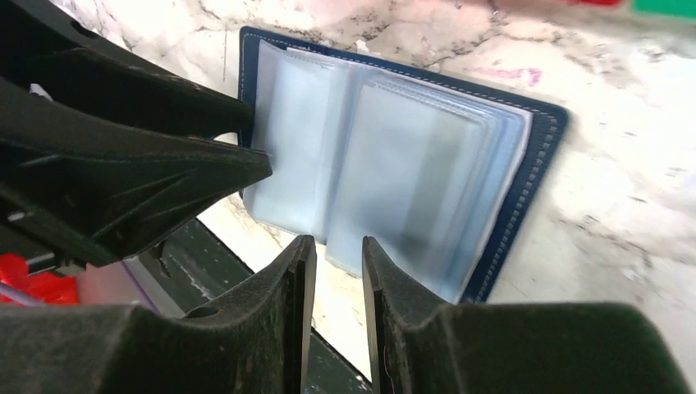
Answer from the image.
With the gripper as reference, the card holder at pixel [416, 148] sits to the right.
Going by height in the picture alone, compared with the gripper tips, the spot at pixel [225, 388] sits lower.
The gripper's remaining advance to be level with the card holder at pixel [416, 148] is 1.0 inches.
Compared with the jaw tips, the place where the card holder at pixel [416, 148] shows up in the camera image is higher.
